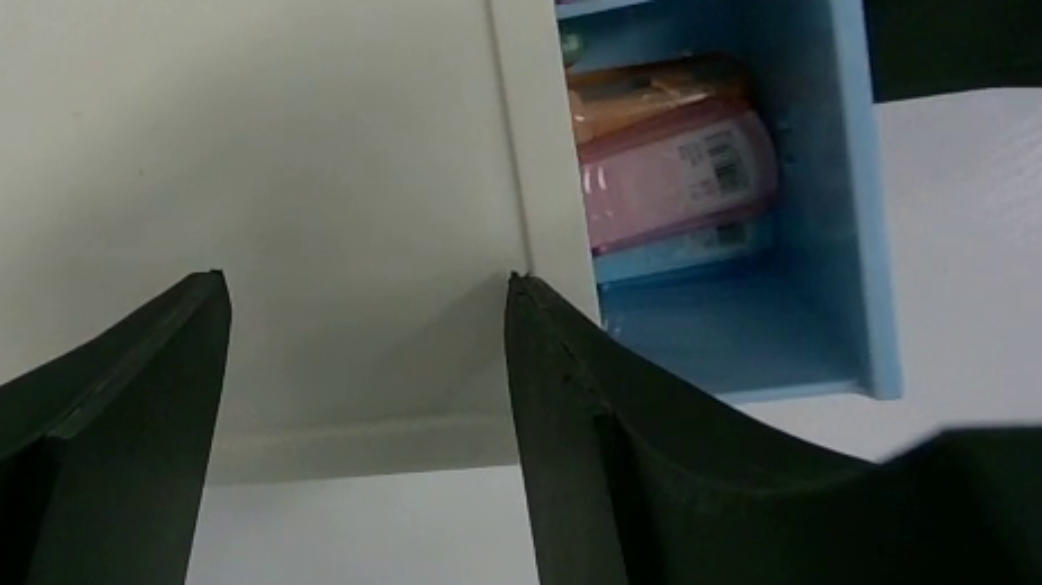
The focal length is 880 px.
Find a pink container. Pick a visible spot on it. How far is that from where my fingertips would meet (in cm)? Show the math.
Where the fingertips would meet: pixel (360, 295), depth ~ 14.9 cm
Pink container: pixel (694, 167), depth ~ 19.5 cm
Forward = object depth - fingertip depth = 19.5 - 14.9 = 4.6 cm
Right of the fingertips ~ 7.2 cm
Down from the fingertips ~ -2.2 cm
Straight-line distance = sqrt(forward**2 + right**2 + down**2) = sqrt(4.6**2 + 7.2**2 + (-2.2)**2) = 8.8 cm
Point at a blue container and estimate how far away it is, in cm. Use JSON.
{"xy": [788, 325], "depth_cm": 17.8}
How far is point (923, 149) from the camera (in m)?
0.278
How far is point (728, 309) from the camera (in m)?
0.194
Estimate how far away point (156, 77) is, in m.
0.155
